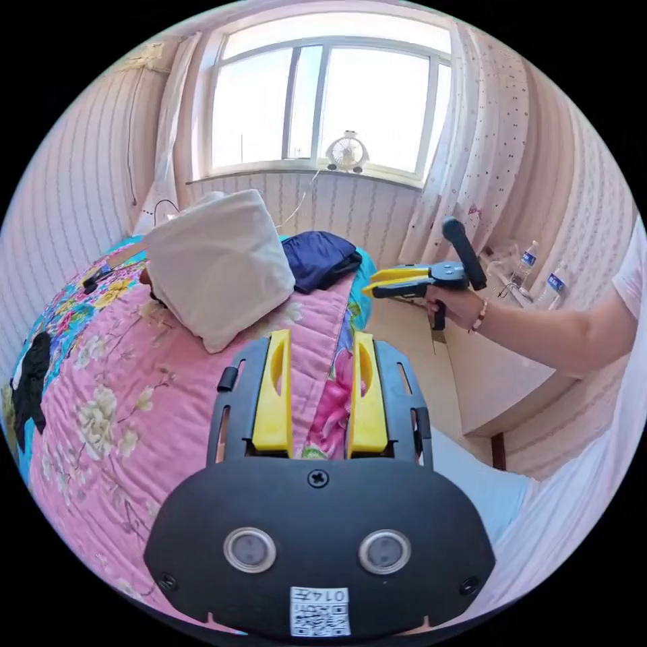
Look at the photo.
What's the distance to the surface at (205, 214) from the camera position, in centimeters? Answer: approximately 31.2 cm
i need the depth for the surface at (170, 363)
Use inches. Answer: approximately 14.1 in
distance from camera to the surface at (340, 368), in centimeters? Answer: approximately 43.9 cm
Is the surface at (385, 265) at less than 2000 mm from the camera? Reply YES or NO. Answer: YES
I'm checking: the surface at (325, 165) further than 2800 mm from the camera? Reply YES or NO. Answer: NO
